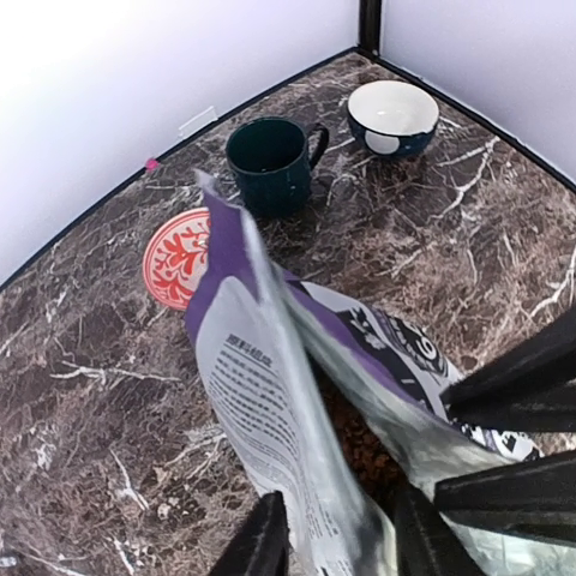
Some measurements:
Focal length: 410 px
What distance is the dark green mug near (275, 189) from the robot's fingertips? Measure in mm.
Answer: 367 mm in a straight line.
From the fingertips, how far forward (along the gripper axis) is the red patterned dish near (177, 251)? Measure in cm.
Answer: Approximately 33.6 cm.
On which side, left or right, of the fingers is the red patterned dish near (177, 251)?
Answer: Left, I think.
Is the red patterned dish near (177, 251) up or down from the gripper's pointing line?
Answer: Shift down.
